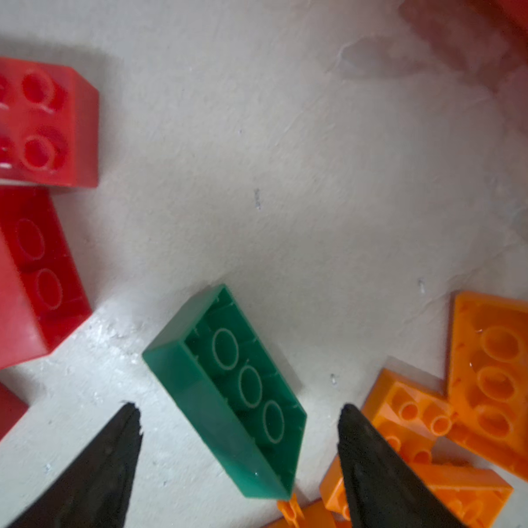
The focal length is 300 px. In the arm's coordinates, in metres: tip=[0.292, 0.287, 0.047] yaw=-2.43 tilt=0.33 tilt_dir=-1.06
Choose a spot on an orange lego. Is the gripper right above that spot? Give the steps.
Orange lego: at (509, 336)
Where the gripper would land: (235, 430)
Gap right in the image ≈ 0.105 m
Gap up in the image ≈ 0.021 m
Image right, in the arm's axes = (cos(yaw), sin(yaw)) = (cos(-2.43), sin(-2.43)) = (-0.757, -0.653)
Image up, in the arm's axes = (-sin(yaw), cos(yaw)) = (0.653, -0.757)
Move = gap right · image right + gap up · image up = 0.105 · (-0.757, -0.653) + 0.021 · (0.653, -0.757) = (-0.066, -0.084) m
New position = tip + move = (0.292, 0.287) + (-0.066, -0.084) = (0.226, 0.203) m
Distance to move = √((-0.066)² + (-0.084)²) = 0.107 m
Lined up (within 0.02 m)? 0.107 ≥ 0.02, so no
